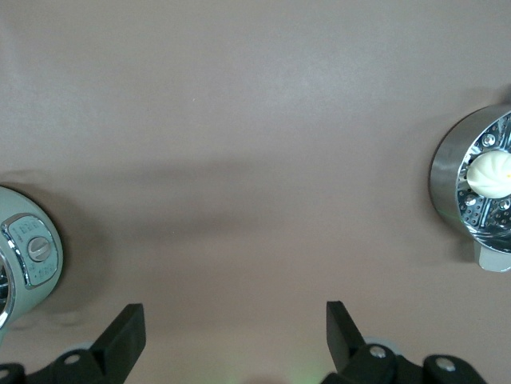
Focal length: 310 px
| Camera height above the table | 535 millimetres |
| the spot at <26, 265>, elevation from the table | 110 millimetres |
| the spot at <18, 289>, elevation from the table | 124 millimetres |
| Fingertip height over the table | 390 millimetres |
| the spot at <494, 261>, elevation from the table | 59 millimetres |
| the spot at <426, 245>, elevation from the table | 0 millimetres |
